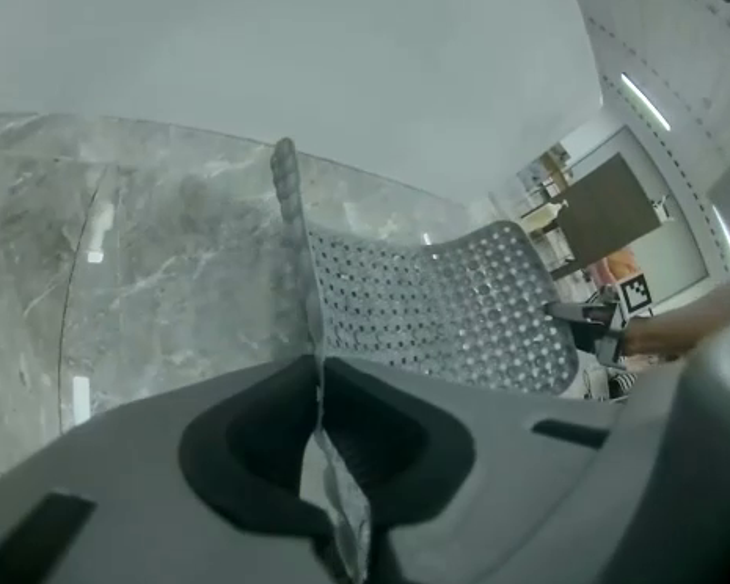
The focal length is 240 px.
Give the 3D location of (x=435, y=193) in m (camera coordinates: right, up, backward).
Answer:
(0.253, 0.328, -0.768)

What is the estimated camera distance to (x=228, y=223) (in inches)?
12.19

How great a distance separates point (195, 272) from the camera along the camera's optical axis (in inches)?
10.33

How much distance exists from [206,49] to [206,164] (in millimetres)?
192

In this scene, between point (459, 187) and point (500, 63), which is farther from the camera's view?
point (459, 187)

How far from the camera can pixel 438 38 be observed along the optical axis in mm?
253

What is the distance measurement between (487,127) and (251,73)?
548 millimetres

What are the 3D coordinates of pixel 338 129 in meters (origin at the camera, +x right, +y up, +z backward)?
(-0.046, 0.339, -0.420)

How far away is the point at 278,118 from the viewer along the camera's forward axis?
354 mm

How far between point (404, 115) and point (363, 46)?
18.6cm

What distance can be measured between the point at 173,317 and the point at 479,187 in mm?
918

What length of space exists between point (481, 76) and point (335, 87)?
29.3 centimetres

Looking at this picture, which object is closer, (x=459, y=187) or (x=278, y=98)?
(x=278, y=98)

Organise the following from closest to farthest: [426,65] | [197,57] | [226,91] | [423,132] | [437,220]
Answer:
[197,57], [226,91], [426,65], [423,132], [437,220]

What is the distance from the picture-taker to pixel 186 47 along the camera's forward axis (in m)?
0.164

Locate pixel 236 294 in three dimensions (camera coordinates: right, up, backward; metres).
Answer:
(-0.172, -0.008, -0.292)

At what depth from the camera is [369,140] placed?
18.70 inches

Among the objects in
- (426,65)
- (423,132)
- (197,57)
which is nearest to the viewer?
(197,57)

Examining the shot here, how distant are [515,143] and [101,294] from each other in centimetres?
92.2

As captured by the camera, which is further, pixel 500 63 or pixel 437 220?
pixel 437 220

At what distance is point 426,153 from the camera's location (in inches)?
21.86

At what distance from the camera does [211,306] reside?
0.266 meters

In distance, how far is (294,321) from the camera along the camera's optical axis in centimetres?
33.7
